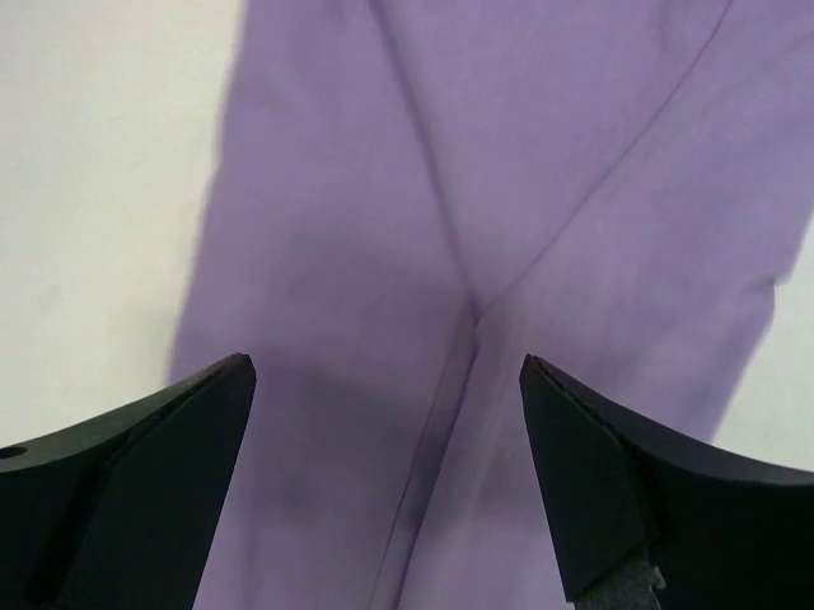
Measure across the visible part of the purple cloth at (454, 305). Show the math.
Actual size ~ 23.1 cm
Edge pixels: (187, 305), (771, 305)
Apparent size = 771 - 187 = 584 px
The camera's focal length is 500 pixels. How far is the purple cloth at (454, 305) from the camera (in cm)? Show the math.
Distance from the camera = focal length * actual size / apparent size = 500 * 23.1 / 584 = 19.8 cm
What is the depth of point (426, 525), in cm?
20.9
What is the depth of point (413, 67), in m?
0.187
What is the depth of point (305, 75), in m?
0.189
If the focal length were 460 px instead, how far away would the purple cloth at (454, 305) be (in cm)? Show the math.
Distance from the camera = focal length * actual size / apparent size = 460 * 23.1 / 584 = 18.2 cm
